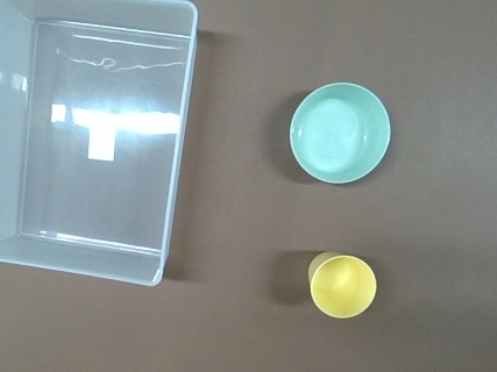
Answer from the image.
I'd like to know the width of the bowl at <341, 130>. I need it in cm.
The bowl at <341, 130> measures 12.1 cm across.
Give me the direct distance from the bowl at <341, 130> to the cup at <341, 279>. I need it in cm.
The estimated distance from the cup at <341, 279> to the bowl at <341, 130> is 19.5 cm.
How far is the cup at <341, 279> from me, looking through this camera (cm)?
The picture puts the cup at <341, 279> at a depth of 60.1 cm.
